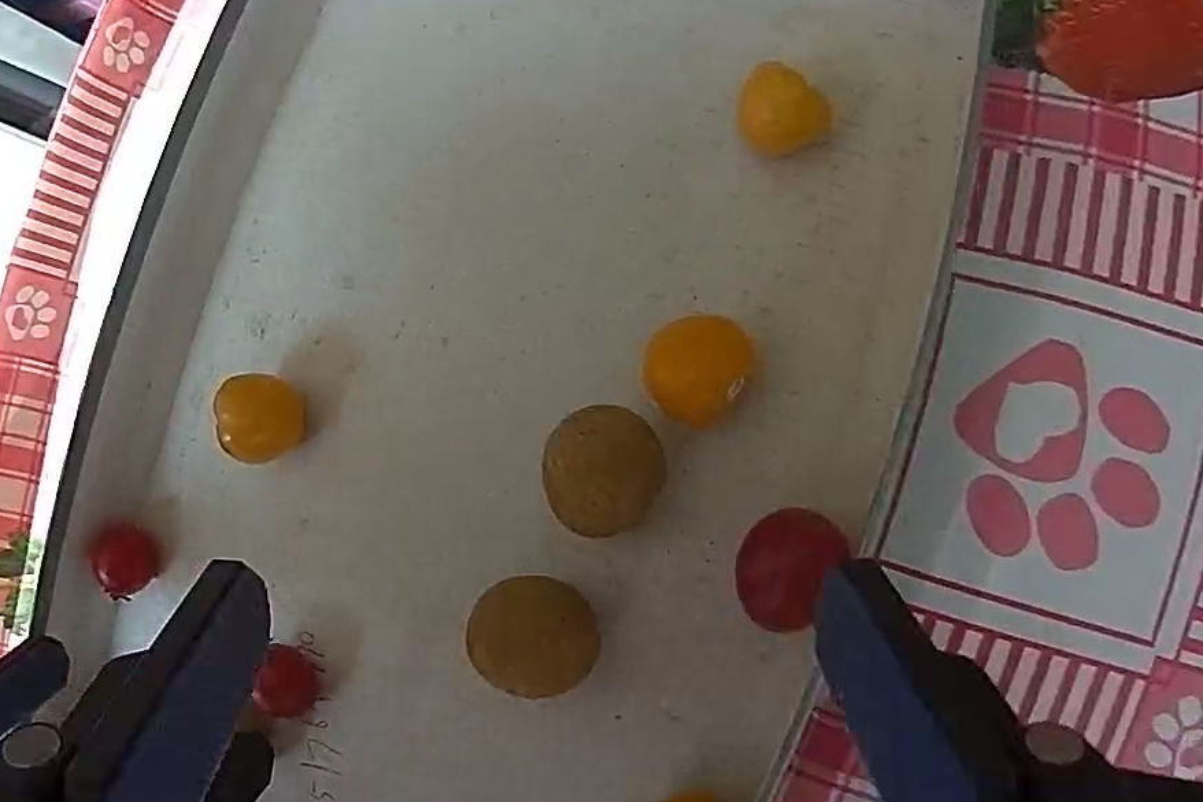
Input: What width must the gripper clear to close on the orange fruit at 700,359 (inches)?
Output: 0.9 inches
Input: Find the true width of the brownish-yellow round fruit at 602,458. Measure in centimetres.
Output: 2.4 centimetres
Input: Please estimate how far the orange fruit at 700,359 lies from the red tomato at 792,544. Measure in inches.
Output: 1.5 inches
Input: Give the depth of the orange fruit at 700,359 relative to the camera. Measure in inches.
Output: 6.3 inches
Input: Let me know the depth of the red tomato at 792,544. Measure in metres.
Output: 0.146 metres
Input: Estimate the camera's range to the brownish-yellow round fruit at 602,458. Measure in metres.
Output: 0.161 metres
